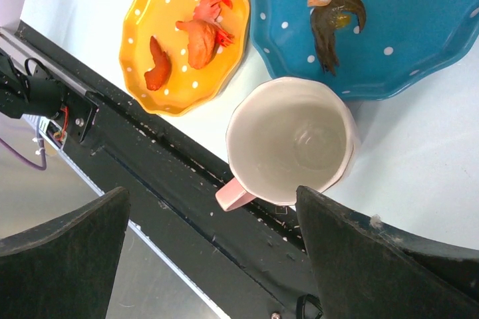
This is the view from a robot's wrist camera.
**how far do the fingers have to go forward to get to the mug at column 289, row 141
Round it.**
10 centimetres

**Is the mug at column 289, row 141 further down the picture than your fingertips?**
no

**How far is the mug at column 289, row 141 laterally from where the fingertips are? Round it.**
right: 7 centimetres

